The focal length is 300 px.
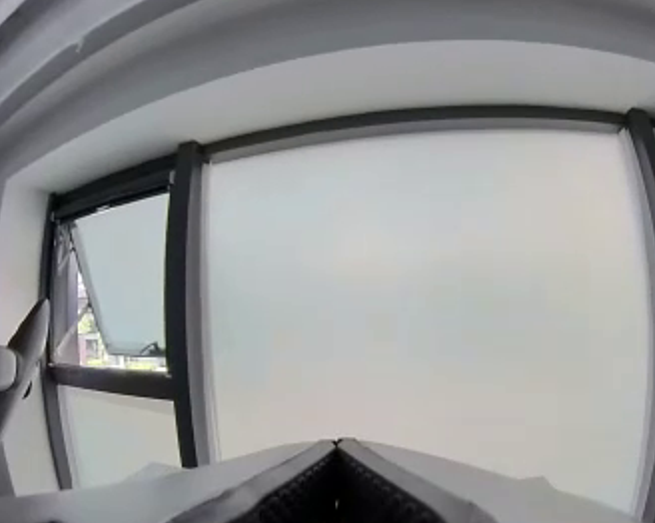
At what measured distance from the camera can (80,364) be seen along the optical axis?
1180 mm

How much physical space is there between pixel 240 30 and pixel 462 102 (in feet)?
2.388

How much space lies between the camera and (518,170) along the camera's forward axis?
35.29 inches

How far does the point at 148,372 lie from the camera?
97.1cm

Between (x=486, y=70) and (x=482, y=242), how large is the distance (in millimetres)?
511

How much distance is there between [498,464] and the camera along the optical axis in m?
0.732

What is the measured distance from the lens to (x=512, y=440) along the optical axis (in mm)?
740

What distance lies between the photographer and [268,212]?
1.043 m

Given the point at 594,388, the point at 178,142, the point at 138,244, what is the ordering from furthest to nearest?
the point at 138,244, the point at 178,142, the point at 594,388

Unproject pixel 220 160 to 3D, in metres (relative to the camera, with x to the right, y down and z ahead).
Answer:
(-0.411, -0.394, 1.122)

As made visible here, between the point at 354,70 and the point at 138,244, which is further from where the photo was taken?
the point at 138,244

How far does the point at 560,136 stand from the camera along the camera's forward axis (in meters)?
0.886

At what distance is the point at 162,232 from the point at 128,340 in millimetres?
491

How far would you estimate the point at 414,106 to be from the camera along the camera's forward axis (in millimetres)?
933

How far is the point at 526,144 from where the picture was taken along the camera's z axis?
2.972ft

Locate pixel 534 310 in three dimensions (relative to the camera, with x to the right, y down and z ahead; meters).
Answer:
(0.636, 0.139, 0.805)

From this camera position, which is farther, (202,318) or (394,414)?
(202,318)

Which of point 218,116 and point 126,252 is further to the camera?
point 126,252

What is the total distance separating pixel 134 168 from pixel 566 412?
1.852 m

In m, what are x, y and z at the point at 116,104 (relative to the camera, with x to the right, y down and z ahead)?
(-0.710, -0.546, 0.866)

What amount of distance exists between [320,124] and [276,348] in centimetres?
76.9

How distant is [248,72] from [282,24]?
0.621 ft

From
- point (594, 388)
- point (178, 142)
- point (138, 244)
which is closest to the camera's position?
point (594, 388)
